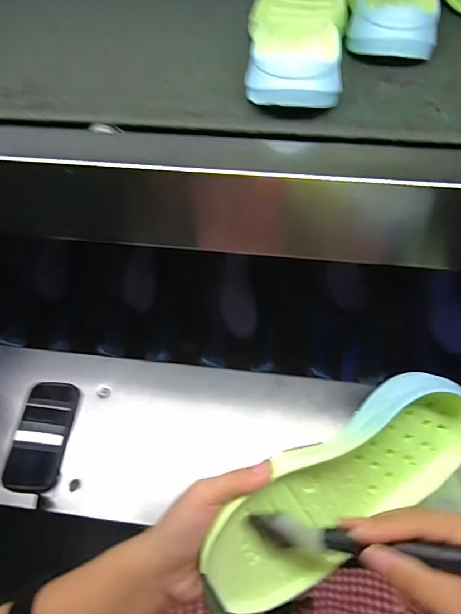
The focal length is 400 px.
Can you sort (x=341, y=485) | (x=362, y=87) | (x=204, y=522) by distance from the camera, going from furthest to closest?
1. (x=362, y=87)
2. (x=341, y=485)
3. (x=204, y=522)

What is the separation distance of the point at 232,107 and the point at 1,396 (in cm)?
57.3

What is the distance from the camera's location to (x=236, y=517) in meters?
0.286

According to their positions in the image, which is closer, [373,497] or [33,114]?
[373,497]

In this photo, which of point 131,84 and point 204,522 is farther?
point 131,84

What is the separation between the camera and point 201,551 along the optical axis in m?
0.272

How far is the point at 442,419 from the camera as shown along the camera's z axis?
33.0 cm

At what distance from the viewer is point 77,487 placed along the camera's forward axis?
58.8 cm

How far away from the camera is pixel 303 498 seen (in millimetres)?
308

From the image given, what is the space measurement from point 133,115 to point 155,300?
1.593ft

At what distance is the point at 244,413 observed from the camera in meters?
0.632

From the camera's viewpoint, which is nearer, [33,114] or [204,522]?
[204,522]

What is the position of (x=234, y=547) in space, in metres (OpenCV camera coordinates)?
(0.003, 0.171, 0.288)

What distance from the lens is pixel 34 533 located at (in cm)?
148.3

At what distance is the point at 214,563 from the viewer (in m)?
0.276

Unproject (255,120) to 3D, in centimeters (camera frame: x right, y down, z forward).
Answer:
(2.2, -16.0, 34.1)

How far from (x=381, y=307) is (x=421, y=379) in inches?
15.60

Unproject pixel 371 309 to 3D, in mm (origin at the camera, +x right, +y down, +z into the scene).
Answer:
(247, 4, 700)

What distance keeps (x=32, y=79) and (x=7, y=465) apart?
1.688ft

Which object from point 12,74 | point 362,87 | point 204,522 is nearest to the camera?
point 204,522

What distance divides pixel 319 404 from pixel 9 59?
599 millimetres

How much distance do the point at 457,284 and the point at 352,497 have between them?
19.92 inches

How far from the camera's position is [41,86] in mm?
382
